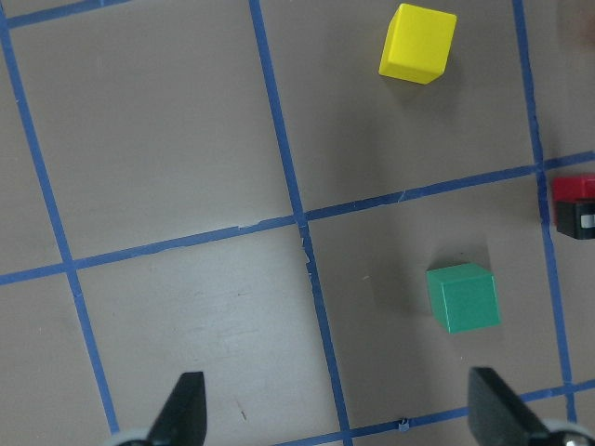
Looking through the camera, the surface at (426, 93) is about 16.3 in away.
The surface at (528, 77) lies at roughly 16.3 in from the camera.
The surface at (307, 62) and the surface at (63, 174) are 10.3 in apart.
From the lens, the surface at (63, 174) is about 16.6 in away.
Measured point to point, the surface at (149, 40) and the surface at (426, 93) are 10.6 in apart.
